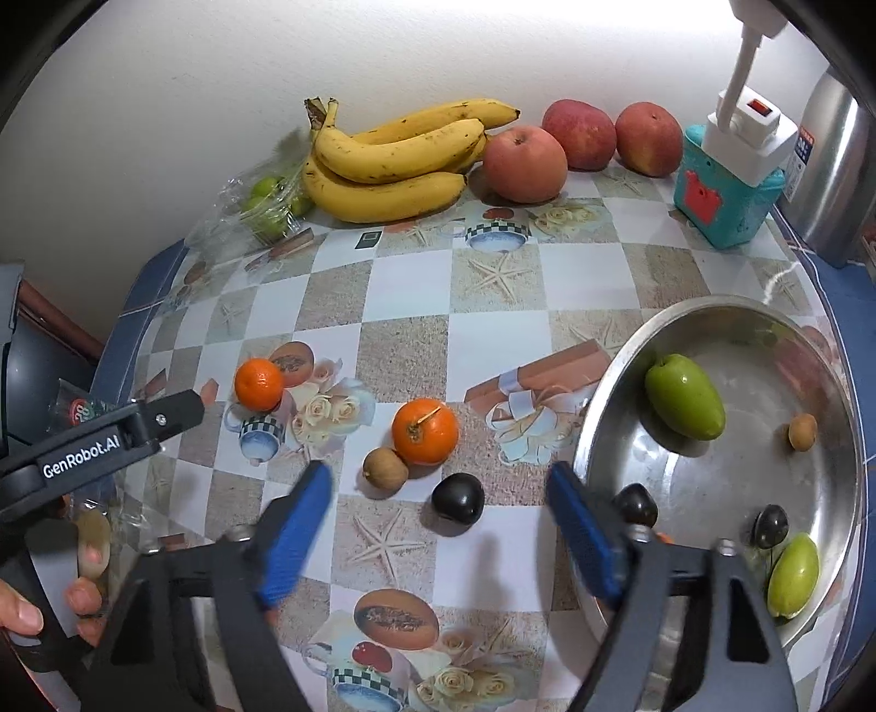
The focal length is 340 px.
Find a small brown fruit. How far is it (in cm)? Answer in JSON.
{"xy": [385, 467], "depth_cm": 17.6}
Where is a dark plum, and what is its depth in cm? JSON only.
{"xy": [457, 499], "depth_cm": 16.1}
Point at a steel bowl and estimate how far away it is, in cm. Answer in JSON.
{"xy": [614, 395], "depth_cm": 15.2}
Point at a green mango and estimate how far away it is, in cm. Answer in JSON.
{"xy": [685, 396], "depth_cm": 14.0}
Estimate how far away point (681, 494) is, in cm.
14.7
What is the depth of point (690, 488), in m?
0.146
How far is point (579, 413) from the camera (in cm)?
18.3
